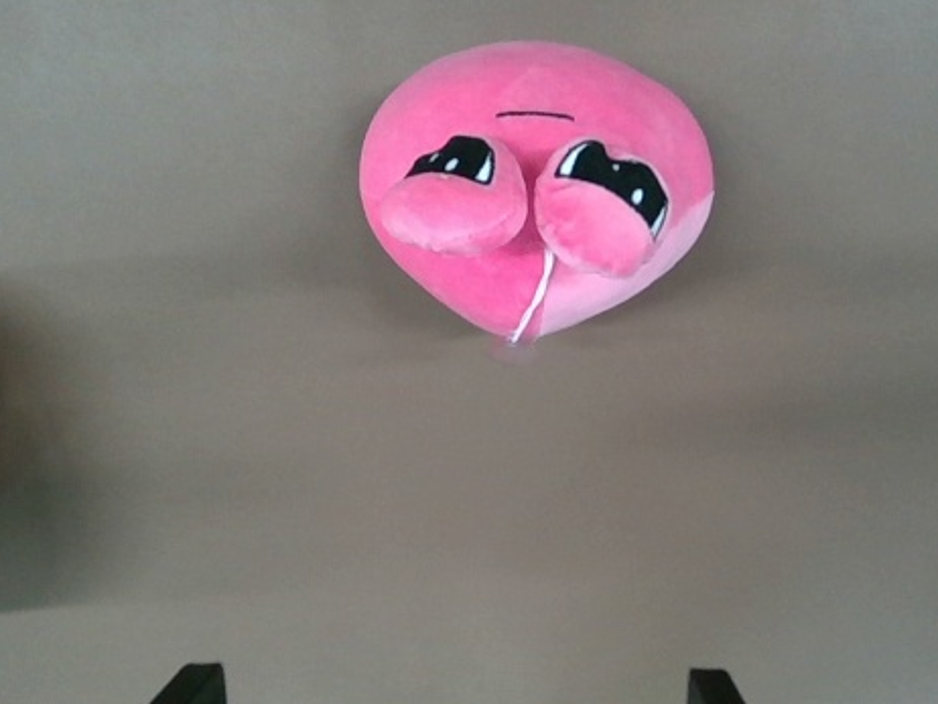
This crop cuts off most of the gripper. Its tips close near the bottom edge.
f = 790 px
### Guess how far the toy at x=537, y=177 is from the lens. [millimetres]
336 millimeters

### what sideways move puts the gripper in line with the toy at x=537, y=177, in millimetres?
right by 21 millimeters

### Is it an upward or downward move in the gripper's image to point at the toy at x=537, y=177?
up

